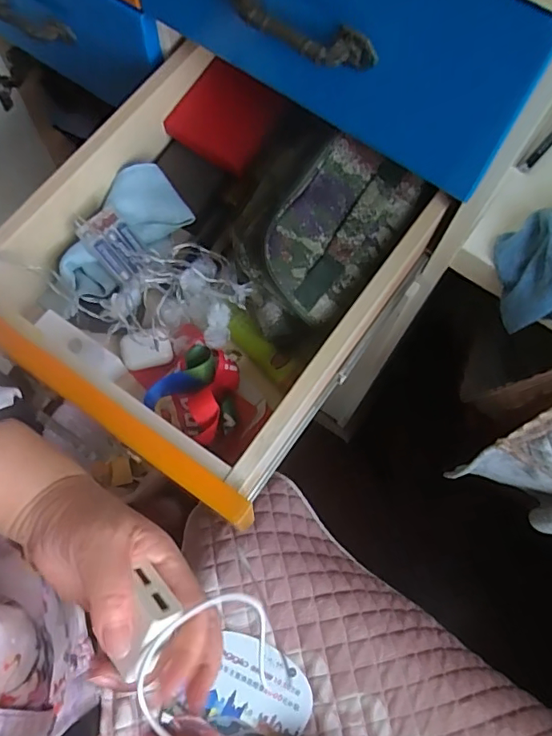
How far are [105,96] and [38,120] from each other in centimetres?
38.6

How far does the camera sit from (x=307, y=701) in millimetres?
595

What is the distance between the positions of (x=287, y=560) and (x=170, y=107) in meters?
0.576

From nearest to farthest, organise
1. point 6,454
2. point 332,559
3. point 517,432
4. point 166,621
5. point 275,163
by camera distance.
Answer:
point 166,621 → point 6,454 → point 517,432 → point 275,163 → point 332,559

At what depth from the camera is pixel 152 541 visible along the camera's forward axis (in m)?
0.267

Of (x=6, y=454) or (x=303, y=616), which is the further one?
(x=303, y=616)

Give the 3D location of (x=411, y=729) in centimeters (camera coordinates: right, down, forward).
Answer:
(16.3, 43.5, 58.3)

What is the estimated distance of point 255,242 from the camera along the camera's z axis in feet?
1.725

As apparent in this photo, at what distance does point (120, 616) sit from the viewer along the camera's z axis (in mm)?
237

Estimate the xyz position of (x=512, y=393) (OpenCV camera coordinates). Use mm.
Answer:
(301, 34, 660)

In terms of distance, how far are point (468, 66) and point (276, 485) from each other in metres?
0.535

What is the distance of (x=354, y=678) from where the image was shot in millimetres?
602

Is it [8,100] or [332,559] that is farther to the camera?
[8,100]

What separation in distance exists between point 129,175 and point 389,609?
63.6 cm

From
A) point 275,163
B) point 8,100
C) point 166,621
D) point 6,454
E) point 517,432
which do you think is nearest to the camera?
point 166,621

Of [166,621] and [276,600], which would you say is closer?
[166,621]

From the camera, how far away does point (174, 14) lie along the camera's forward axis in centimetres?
63.7

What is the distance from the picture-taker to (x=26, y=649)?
0.916 ft

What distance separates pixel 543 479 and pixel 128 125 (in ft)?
2.012

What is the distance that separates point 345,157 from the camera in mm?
549

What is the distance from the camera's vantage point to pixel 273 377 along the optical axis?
0.586 meters

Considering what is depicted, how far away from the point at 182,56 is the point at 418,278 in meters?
0.370

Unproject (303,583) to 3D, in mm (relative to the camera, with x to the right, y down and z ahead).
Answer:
(35, 281, 647)
